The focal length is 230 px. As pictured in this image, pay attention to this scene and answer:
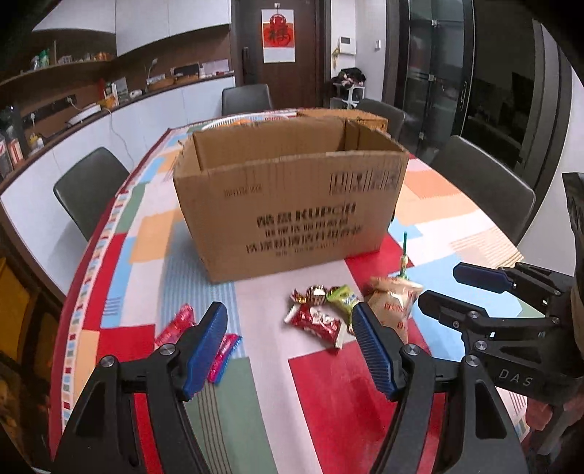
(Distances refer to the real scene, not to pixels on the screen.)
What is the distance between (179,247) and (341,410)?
0.307 m

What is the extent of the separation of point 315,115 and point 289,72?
1.982 m

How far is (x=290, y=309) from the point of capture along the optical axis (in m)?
0.244

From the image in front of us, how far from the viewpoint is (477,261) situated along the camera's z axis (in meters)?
0.280

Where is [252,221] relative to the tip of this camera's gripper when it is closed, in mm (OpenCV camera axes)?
(-34, -60, 78)

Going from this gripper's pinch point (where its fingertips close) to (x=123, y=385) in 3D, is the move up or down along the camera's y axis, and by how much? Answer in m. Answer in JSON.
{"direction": "down", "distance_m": 0.018}

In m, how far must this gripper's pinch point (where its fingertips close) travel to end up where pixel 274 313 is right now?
0.118

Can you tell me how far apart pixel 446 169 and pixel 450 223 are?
0.341 meters

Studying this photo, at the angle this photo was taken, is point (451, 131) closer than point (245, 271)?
No

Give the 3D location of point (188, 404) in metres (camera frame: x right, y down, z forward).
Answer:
(-0.099, 0.153, 0.164)

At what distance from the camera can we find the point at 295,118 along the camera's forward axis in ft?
0.915

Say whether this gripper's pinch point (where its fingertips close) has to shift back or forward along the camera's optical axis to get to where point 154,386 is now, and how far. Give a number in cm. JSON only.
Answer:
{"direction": "back", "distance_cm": 7.6}

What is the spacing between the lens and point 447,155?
538mm

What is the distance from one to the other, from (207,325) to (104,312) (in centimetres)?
26.5

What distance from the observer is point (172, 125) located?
1544 mm

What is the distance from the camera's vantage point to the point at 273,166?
0.172 m

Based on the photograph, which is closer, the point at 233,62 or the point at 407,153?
the point at 407,153

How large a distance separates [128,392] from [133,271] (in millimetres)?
284

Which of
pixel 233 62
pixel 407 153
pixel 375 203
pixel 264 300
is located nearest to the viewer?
pixel 407 153

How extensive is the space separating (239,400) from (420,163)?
67.8cm

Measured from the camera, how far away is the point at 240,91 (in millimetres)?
1367

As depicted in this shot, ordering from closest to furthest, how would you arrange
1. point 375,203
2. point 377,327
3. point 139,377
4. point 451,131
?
point 139,377 → point 377,327 → point 375,203 → point 451,131

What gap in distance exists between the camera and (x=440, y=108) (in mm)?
1102

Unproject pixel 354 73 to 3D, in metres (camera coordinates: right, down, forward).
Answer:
(0.650, -1.745, 1.662)

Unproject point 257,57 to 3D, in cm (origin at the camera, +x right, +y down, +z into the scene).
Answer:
(-32.6, -193.2, 164.8)

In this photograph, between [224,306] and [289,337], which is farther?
[289,337]

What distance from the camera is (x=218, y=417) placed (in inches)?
6.24
